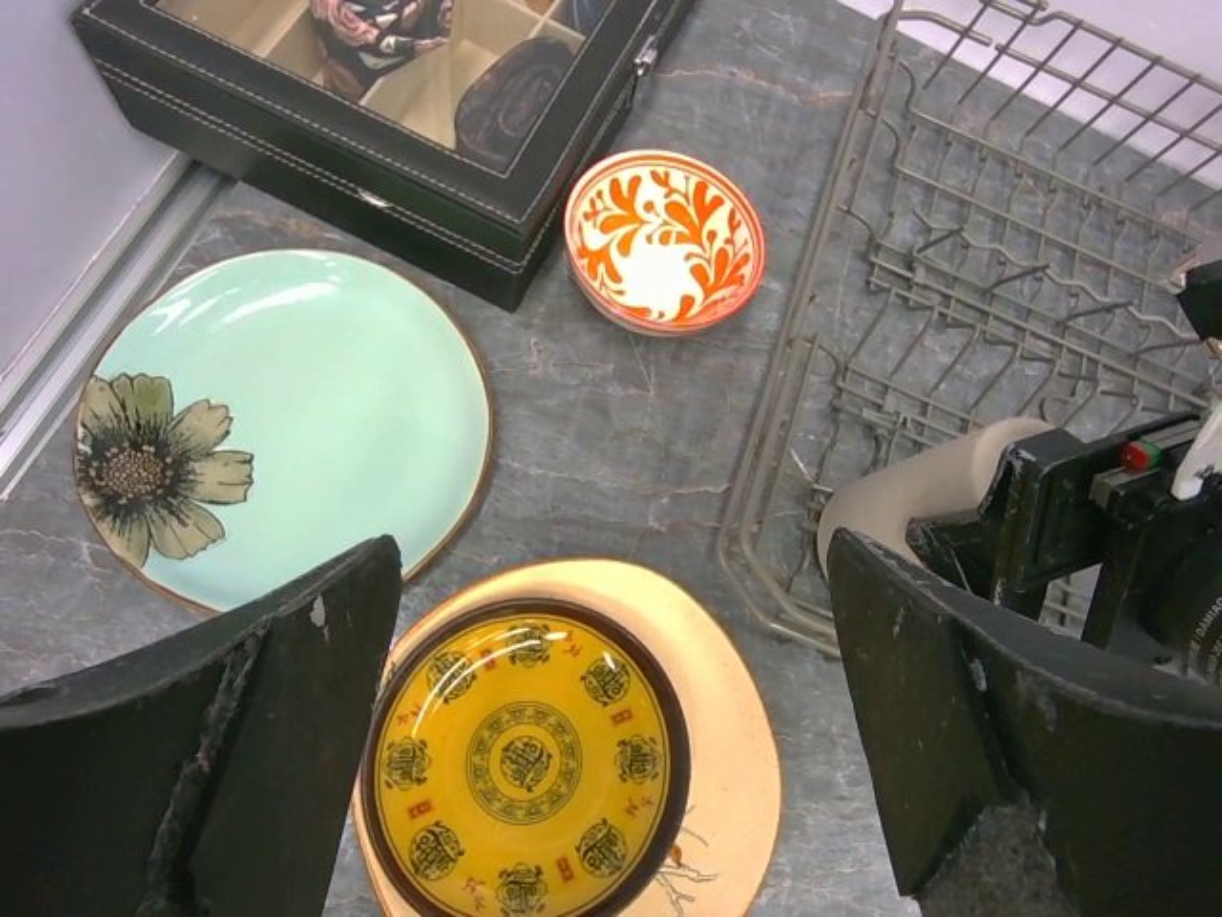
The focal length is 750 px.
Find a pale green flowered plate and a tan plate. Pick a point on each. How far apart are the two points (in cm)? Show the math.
Pale green flowered plate: at (291, 411), depth ≈ 39.3 cm
Tan plate: at (711, 877), depth ≈ 35.1 cm
Gap across the image ≈ 31.1 cm
Depth gap = 39.3 - 35.1 = 4.2 cm
Total distance = √(gap across the image² + depth gap²) = √(31.1² + 4.2²) = 31.4 cm
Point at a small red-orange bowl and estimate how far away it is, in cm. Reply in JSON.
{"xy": [663, 237], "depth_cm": 46.0}
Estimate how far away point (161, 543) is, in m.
0.35
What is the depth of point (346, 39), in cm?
39.9
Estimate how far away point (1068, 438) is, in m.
0.23
